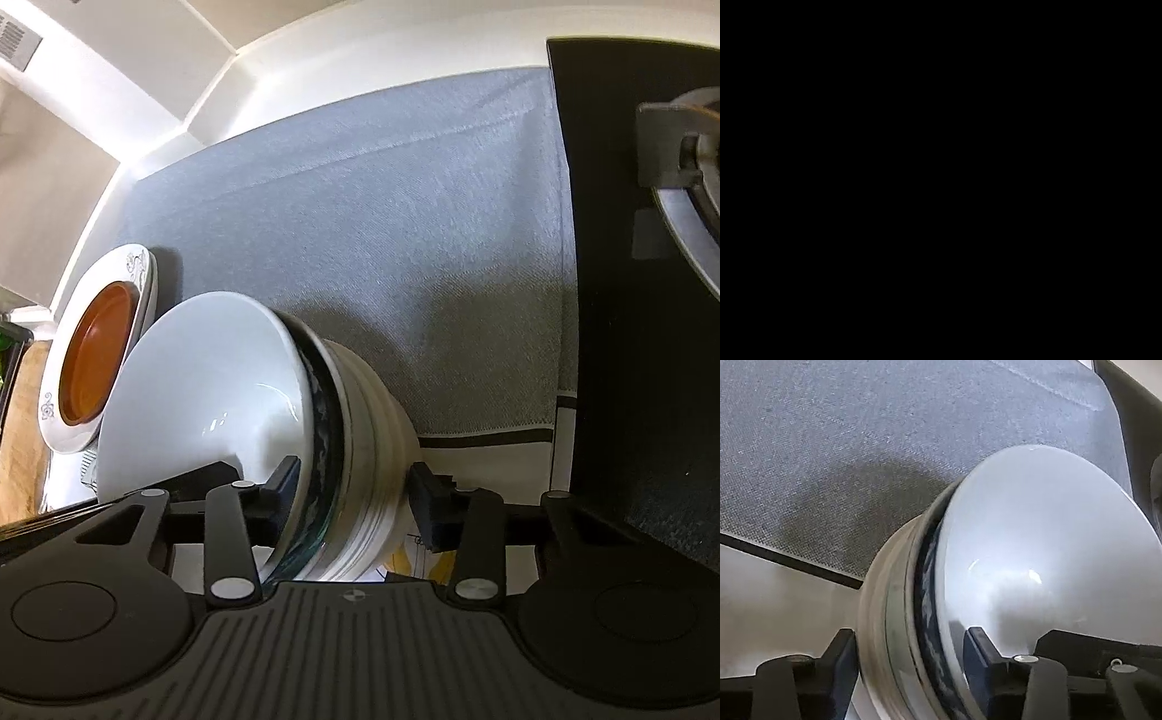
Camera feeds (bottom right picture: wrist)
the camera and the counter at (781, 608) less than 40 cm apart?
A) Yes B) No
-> A) Yes
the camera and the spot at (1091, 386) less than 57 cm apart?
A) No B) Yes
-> B) Yes
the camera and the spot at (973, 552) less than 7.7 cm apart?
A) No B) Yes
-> A) No
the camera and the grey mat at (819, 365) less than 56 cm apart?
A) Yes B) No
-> A) Yes
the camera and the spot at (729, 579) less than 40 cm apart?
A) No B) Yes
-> B) Yes
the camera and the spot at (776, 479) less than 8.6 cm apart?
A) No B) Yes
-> A) No
